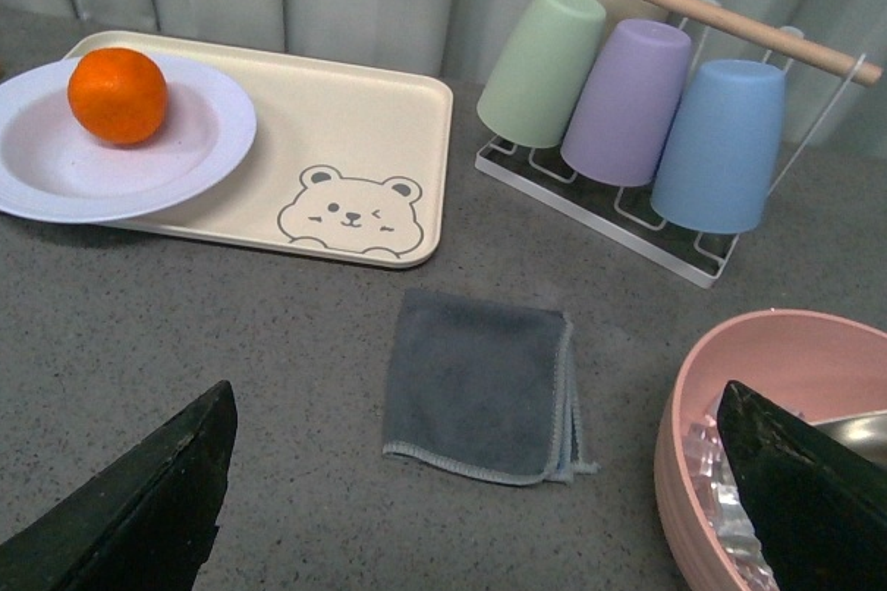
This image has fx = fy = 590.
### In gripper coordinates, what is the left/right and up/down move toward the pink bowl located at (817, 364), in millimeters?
229 mm to the right, 154 mm down.

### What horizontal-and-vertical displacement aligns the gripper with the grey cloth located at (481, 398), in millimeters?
31 mm to the right, 189 mm down.

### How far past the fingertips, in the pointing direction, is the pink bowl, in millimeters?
195 mm.

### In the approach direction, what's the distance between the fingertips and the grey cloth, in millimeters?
204 mm.

